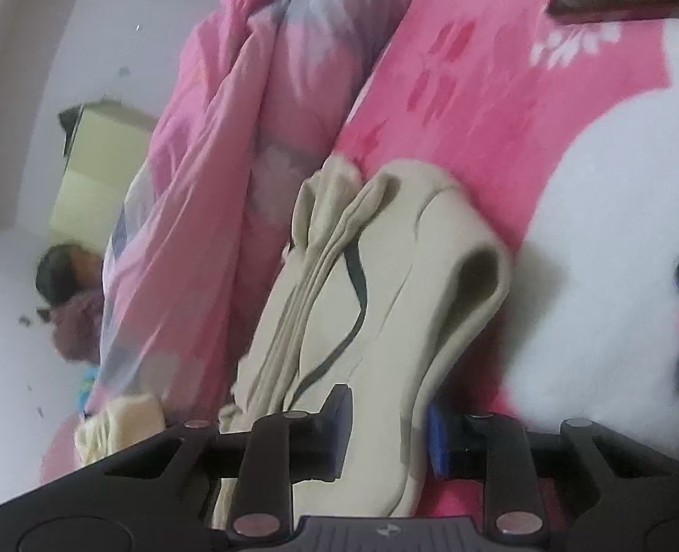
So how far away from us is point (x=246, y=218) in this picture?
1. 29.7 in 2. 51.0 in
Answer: 1.
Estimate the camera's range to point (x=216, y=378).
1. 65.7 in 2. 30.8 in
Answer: 2.
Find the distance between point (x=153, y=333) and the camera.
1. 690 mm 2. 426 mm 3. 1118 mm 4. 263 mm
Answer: 1.
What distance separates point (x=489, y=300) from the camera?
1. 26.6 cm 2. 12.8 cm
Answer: 2.
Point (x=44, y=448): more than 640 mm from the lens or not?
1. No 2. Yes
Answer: 2.
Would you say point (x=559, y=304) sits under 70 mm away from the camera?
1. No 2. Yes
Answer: 1.
